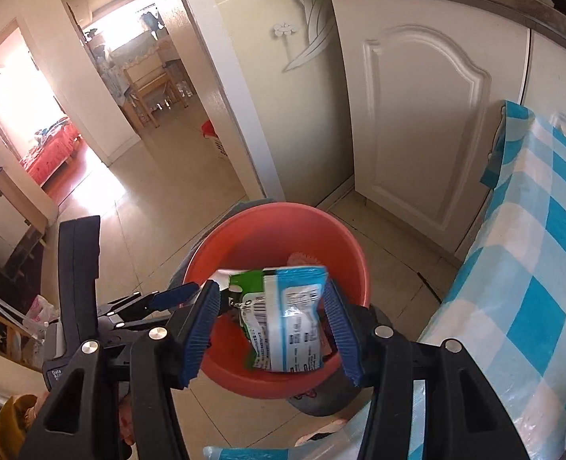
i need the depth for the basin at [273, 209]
roughly 31.1 cm

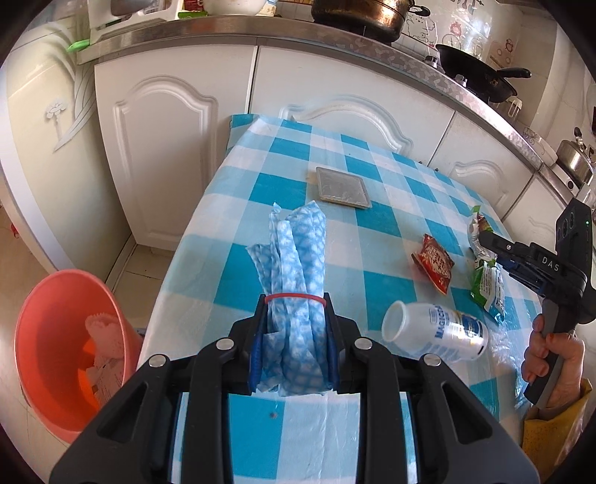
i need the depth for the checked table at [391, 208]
roughly 27.0 cm

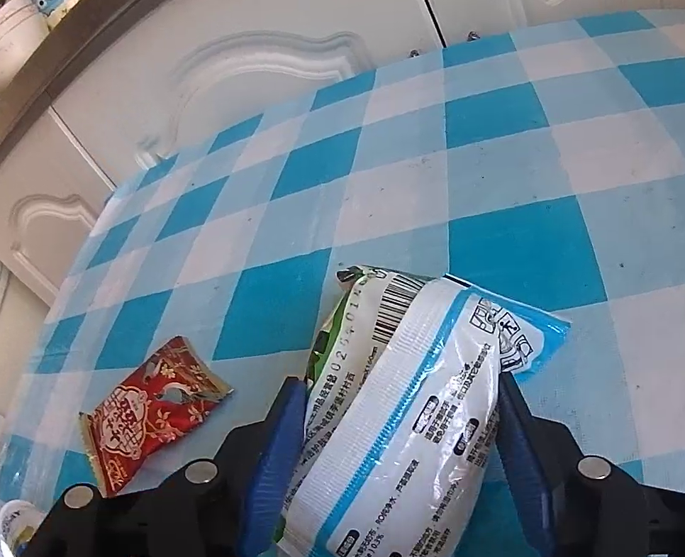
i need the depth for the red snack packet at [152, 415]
roughly 17.3 cm

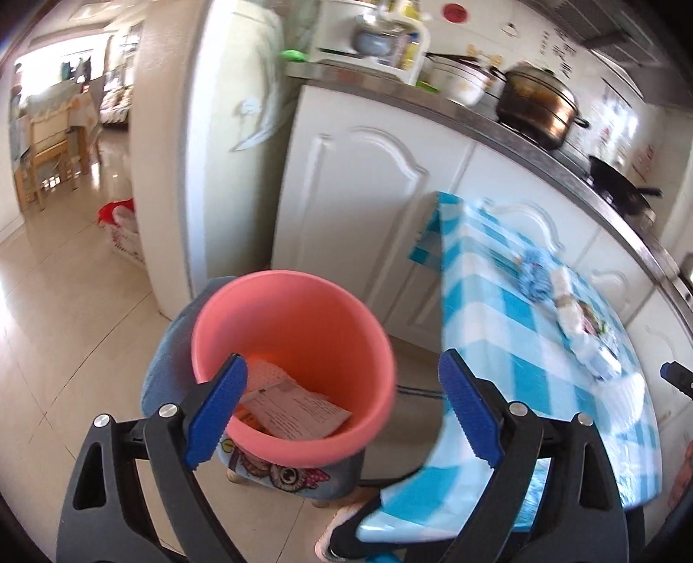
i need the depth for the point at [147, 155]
roughly 39.5 cm

